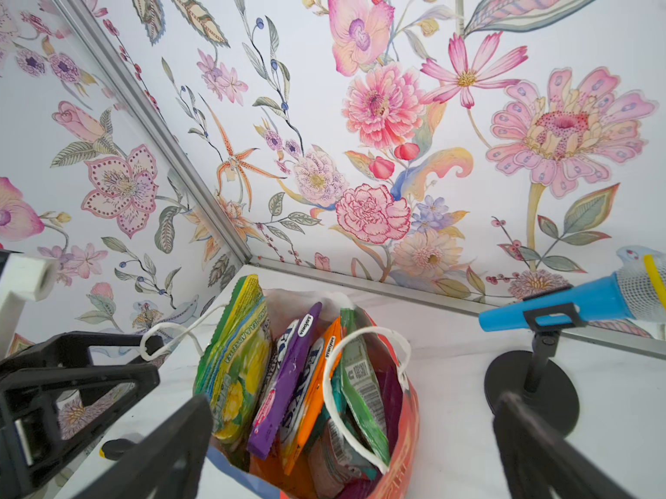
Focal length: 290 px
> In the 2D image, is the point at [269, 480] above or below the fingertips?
Below
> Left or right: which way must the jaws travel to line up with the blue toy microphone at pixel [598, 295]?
right
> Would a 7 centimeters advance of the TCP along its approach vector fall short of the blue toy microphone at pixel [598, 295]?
Yes
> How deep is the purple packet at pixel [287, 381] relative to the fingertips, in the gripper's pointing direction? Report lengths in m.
0.125
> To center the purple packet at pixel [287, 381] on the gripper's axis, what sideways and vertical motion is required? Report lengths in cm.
5.5 left and 13.6 down
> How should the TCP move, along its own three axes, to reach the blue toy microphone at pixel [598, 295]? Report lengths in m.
0.216 right, 0.060 down and 0.141 forward
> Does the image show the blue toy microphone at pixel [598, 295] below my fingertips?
No
